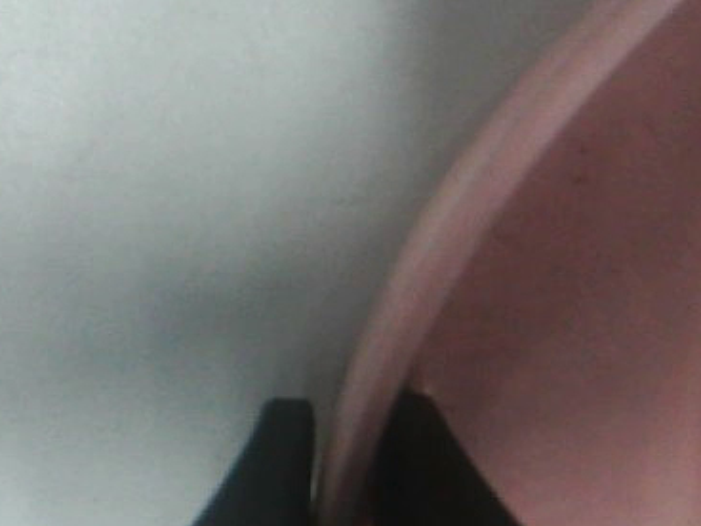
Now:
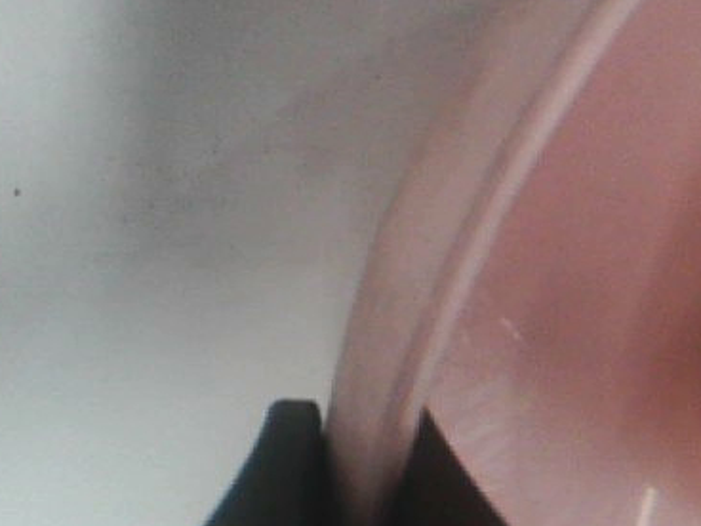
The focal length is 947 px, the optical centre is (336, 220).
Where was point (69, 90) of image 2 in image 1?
[20, 461]
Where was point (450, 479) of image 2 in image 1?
on the gripper
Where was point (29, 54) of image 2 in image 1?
out of view
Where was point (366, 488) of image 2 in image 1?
on the gripper
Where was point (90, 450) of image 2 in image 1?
out of view
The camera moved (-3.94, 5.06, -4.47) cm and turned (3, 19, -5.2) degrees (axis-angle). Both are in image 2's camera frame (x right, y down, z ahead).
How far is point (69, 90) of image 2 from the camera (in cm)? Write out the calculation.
Match in image 1: (20, 461)
Lens distortion: small
Corrected for the turn = (20, 461) rotated by (-3, -19, 5.2) degrees = (-429, 517)
Disparity in x = -429 - 69 = -498 px
Pixels from centre = -429 - 336 = -765 px
Depth = (focal length * move right - pixels from centre * move ahead) / disparity = (947 * (-3.94) - (-765) * (-4.47)) / (-498) = (-3731.18 - 3419.55) / (-498) = -7150.73 / (-498) = 14.4 cm
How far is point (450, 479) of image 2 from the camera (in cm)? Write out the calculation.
Match in image 1: it moves with the camera, so can't triangulate
Estimated depth: about 9.5 cm
